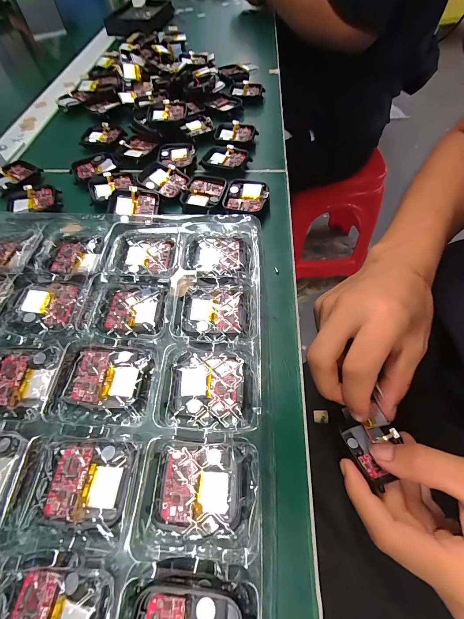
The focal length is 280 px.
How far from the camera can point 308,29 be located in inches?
20.32

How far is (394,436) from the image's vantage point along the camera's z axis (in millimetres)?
201

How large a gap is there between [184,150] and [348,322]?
9.34 inches

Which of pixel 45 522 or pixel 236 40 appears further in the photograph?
pixel 236 40

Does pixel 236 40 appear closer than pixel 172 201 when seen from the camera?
No

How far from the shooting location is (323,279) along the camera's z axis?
1091 millimetres

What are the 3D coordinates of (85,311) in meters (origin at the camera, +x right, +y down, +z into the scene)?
(-0.096, 0.001, 0.184)

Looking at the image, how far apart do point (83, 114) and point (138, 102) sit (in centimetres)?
7.6

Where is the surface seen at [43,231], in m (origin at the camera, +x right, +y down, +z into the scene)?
(-0.145, -0.060, 0.217)

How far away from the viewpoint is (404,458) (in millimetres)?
177

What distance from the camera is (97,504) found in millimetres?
137

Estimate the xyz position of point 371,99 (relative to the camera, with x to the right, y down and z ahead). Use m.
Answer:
(0.297, -0.448, 0.602)

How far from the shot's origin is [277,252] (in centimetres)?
23.1

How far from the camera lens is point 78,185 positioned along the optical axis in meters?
0.273

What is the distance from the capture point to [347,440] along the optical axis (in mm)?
203

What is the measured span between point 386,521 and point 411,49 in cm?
78.5

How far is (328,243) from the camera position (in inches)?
47.42

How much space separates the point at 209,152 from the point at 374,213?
2.443ft

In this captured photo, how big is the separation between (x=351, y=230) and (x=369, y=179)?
41.4 centimetres

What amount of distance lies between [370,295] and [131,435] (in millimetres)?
174

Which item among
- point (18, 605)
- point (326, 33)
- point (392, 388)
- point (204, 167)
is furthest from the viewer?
point (326, 33)

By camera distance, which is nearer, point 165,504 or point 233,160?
point 165,504

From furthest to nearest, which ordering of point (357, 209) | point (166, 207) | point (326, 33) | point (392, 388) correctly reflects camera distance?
point (357, 209)
point (326, 33)
point (166, 207)
point (392, 388)
